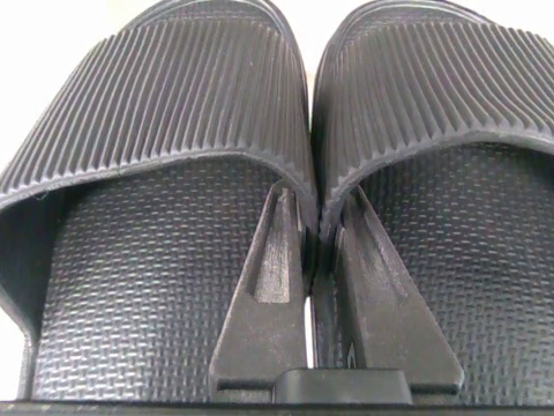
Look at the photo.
<question>camera to the point at (384, 187) distance pls
No need to be exact. Spell it out.</question>
<answer>Five inches.</answer>
<question>What depth does the camera see the point at (247, 209) at? No need to be exact. Spell it out.</question>
<answer>Six inches.</answer>
<question>Tell me how far into the scene the point at (412, 176) sits, measured from the camera. No need to be exact. Spell it out.</question>
<answer>Six inches.</answer>
